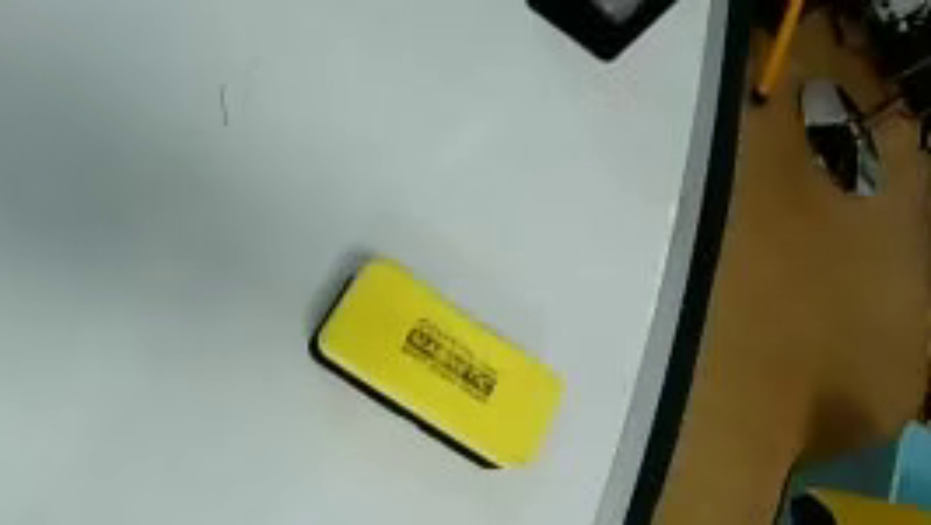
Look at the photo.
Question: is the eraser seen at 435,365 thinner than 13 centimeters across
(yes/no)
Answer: yes

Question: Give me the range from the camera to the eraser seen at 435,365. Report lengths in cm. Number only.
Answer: 31.5

